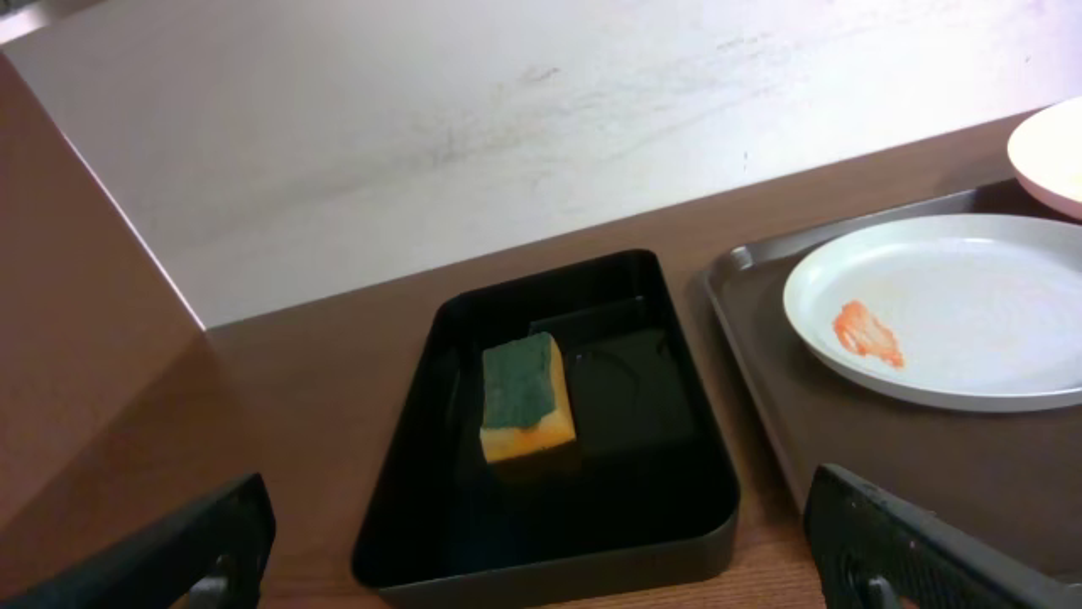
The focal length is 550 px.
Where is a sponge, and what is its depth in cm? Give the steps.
Location: (528, 425)
Endpoints: (486, 404), (566, 389)
Apparent size = sqrt((566 - 486)**2 + (404 - 389)**2) = 81 px
Real size ~ 5.3 cm
Distance from the camera = focal length * real size / apparent size = 550 * 5.3 / 81 = 36.0 cm
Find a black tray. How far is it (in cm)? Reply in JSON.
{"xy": [611, 526], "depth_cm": 28.6}
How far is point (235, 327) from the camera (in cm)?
69.3
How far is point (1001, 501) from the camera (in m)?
0.237
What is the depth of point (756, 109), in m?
0.550
